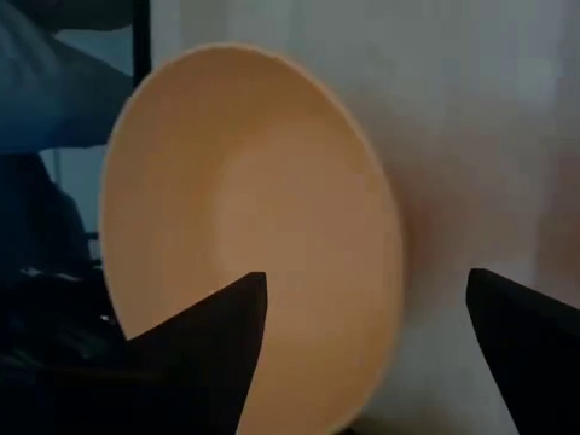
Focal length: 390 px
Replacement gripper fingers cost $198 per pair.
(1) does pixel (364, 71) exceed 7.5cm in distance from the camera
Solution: yes
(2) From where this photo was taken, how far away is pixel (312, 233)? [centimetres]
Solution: approx. 20.2cm
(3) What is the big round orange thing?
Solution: A bowl
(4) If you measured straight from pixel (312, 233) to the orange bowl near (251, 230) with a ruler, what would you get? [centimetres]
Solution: approx. 3.7cm
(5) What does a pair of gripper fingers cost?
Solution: $198
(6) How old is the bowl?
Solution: The photo can't show how old the bowl is.
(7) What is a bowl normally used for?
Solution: It is normally used for holding food.
